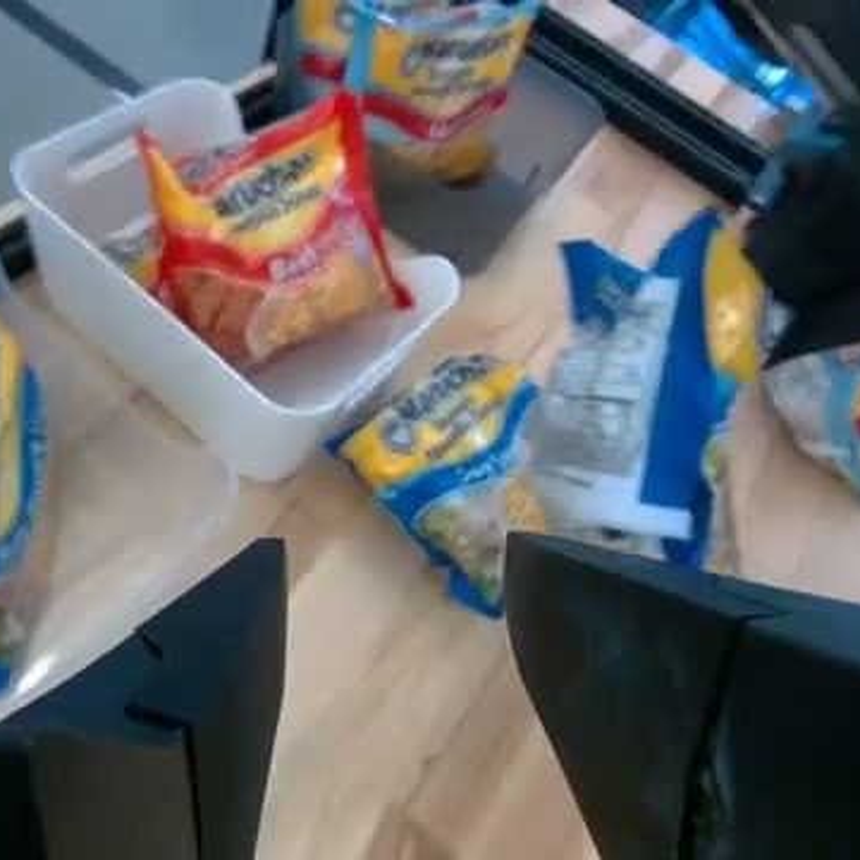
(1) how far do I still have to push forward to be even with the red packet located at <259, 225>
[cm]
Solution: 28.5 centimeters
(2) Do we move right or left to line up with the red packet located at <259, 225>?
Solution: Left
